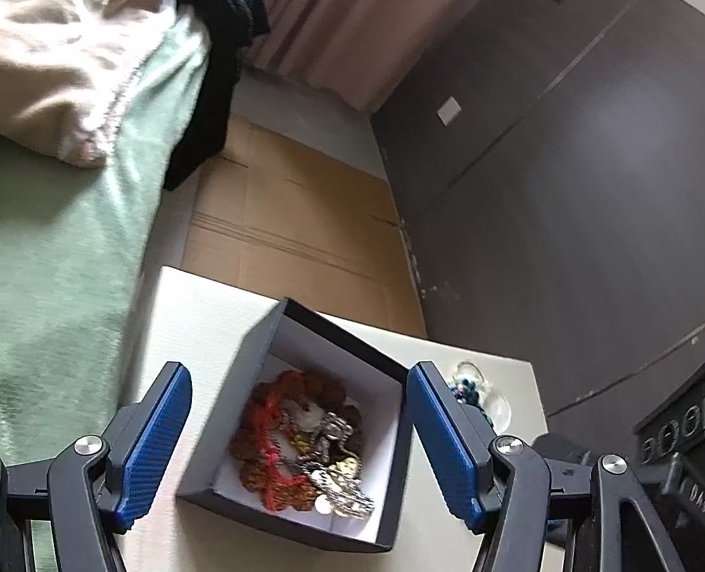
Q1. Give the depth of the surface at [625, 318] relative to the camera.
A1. 25.2 inches.

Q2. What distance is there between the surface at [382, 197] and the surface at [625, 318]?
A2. 36.1 inches.

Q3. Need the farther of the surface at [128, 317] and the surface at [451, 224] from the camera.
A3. The surface at [451, 224].

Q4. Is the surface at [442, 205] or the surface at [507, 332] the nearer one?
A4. The surface at [507, 332].

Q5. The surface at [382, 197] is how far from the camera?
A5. 53.1 inches.

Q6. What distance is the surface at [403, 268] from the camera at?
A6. 47.0 inches.

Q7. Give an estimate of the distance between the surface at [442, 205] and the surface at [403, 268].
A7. 9.0 inches.

